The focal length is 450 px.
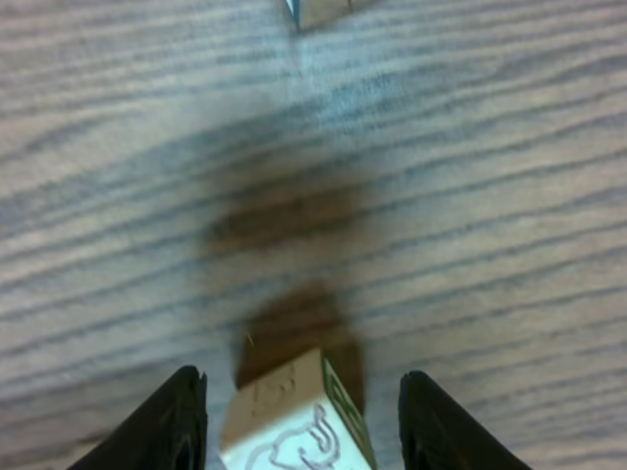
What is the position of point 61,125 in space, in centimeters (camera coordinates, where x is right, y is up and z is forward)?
(-7.0, 3.0, 12.4)

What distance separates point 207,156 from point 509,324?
103mm

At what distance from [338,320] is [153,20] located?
0.10 metres

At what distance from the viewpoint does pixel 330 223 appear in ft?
0.43

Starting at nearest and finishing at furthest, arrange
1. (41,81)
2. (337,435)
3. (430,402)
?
(430,402) < (337,435) < (41,81)

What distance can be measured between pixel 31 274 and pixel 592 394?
17.5 centimetres

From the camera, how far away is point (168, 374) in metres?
0.14

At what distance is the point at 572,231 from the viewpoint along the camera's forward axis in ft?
0.44

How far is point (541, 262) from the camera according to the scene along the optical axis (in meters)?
0.13

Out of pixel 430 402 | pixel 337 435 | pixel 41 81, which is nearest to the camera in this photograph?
pixel 430 402

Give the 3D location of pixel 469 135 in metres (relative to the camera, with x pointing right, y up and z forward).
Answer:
(0.045, 0.028, 0.128)

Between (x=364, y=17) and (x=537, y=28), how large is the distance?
0.05 meters

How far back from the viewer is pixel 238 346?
136 millimetres

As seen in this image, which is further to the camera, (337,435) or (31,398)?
(31,398)

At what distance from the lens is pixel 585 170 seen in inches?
5.15

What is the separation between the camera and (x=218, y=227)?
0.13 m

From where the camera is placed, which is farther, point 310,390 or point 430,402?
point 310,390

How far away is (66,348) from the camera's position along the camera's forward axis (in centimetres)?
13.4

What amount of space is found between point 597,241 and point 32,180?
165mm

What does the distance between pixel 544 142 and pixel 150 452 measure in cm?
12.5

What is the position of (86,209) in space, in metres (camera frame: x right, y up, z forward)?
(-0.065, 0.007, 0.128)

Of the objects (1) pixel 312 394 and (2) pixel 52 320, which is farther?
(2) pixel 52 320

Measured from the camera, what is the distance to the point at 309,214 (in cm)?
13.0
